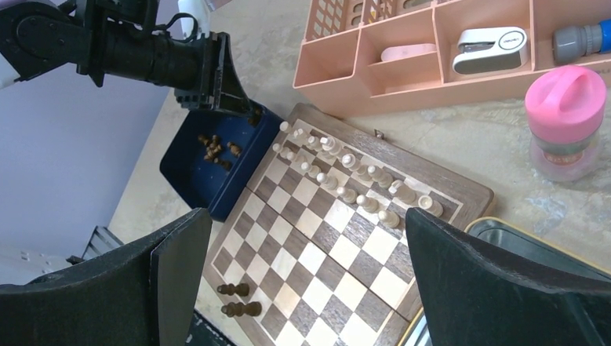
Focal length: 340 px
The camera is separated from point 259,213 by 46.3 cm.
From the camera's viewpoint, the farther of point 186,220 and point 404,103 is point 404,103.
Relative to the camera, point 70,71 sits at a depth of 66.7 cm.
